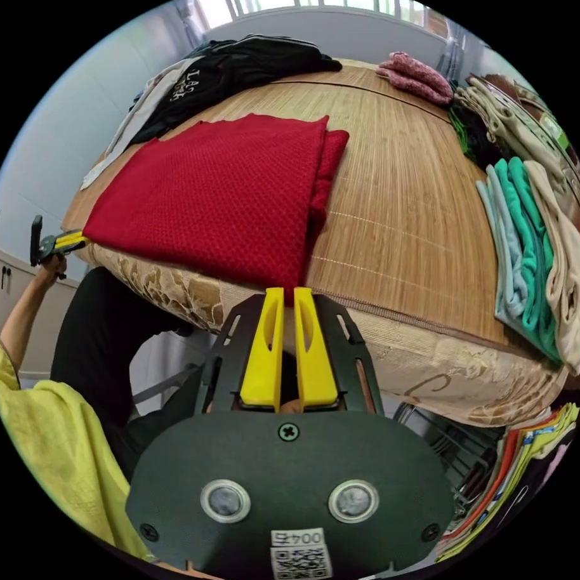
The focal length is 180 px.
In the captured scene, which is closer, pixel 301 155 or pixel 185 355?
pixel 301 155

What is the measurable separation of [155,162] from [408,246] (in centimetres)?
54.5

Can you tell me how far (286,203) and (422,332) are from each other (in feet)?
0.71

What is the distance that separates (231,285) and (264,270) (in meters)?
0.06

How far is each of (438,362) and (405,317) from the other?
0.08 metres

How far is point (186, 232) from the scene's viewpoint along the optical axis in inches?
7.94

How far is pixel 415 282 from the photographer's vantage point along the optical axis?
18.7 cm

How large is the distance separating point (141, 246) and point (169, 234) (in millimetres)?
74

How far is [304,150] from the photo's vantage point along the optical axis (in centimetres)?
21.3

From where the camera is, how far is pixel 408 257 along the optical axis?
0.20m

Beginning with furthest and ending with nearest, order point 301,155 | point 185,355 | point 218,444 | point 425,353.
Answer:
point 185,355
point 301,155
point 425,353
point 218,444

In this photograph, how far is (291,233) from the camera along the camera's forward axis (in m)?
0.18

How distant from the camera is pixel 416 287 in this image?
0.607 feet

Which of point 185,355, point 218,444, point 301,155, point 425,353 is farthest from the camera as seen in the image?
point 185,355

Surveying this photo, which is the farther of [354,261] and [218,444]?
[354,261]

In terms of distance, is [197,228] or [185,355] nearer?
[197,228]

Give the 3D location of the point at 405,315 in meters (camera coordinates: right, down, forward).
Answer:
(0.134, 0.028, 0.178)

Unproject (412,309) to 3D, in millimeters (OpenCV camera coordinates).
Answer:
(144, 22, 179)

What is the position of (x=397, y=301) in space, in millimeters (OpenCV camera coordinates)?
(125, 13, 184)

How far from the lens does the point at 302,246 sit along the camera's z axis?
182mm

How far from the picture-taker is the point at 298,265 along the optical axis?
17.7cm

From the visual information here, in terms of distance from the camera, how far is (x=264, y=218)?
0.621ft

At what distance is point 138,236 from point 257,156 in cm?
23.3
